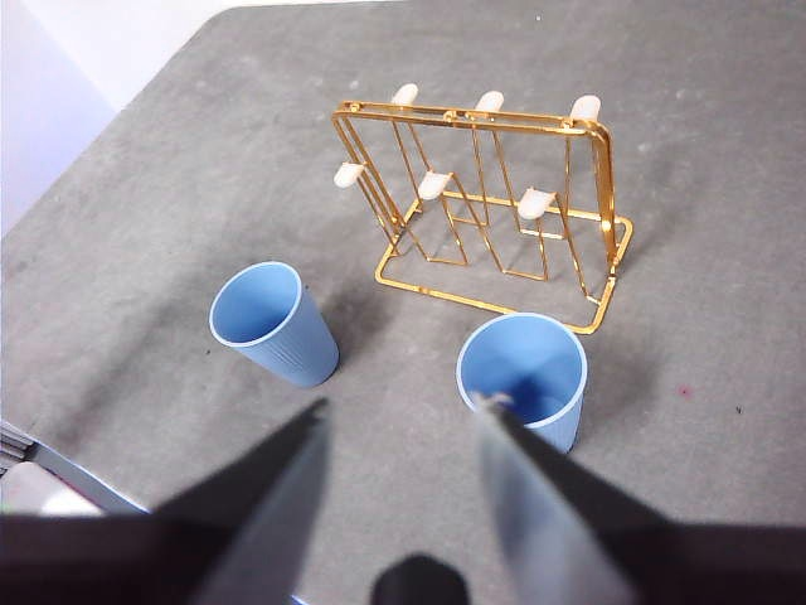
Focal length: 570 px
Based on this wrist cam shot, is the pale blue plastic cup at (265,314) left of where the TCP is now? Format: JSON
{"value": true}
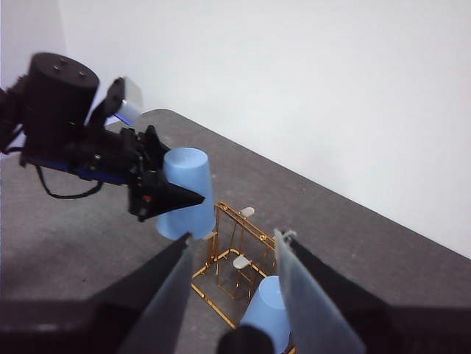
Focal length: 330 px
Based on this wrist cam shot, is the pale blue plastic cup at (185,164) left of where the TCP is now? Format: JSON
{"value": true}
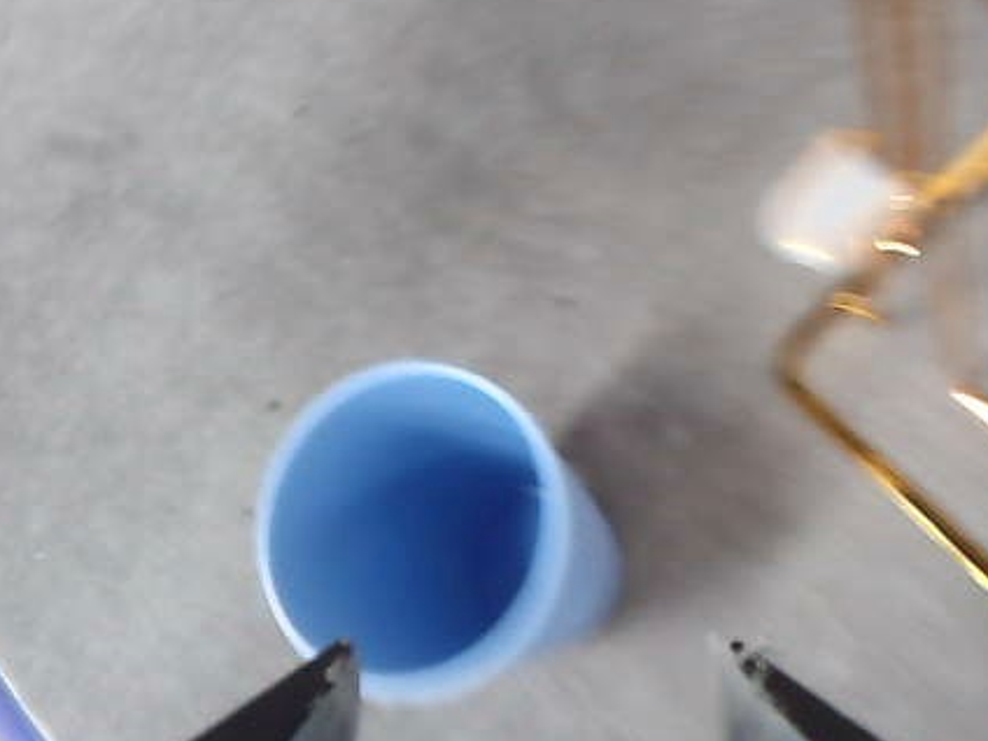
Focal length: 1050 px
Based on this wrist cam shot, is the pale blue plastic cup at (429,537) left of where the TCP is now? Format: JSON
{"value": true}
